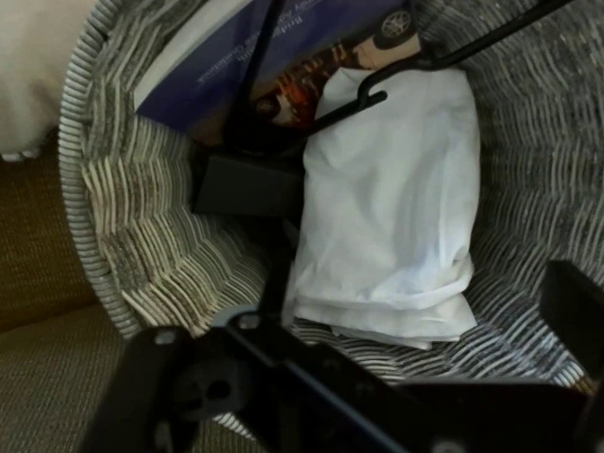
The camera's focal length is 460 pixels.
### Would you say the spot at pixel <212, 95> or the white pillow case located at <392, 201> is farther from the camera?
The white pillow case located at <392, 201>

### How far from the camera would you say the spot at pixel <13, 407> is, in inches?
About 12.3 inches

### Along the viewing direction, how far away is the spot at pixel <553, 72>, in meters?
About 0.254 meters

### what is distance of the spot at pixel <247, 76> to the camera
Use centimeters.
About 26.0 centimeters

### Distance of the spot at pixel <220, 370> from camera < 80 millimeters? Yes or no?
No

